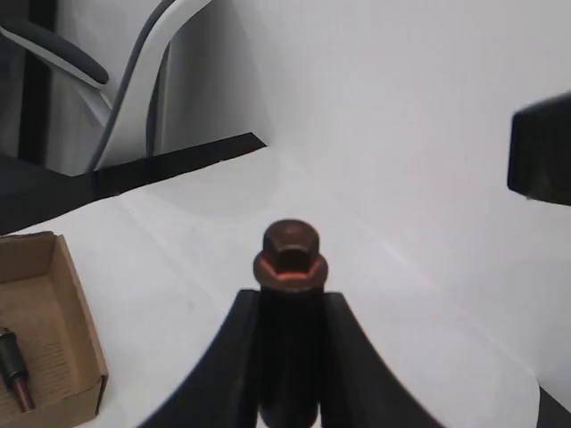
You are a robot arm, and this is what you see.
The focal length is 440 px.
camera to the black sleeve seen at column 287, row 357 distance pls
~4 in
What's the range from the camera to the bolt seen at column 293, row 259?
~4 in
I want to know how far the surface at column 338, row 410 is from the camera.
~3 in
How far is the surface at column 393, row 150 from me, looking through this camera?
~23 in
